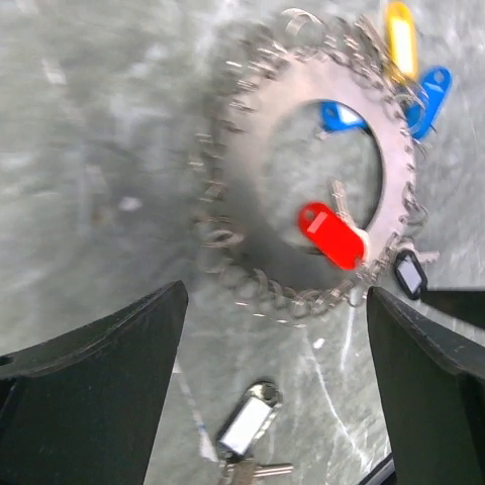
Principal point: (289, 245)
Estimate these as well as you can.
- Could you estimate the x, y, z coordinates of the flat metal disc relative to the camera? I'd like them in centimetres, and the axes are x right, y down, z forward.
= (-2.5, -2.7, 20.2)
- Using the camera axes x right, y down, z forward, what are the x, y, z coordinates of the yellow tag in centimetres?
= (7.0, -12.9, 24.4)
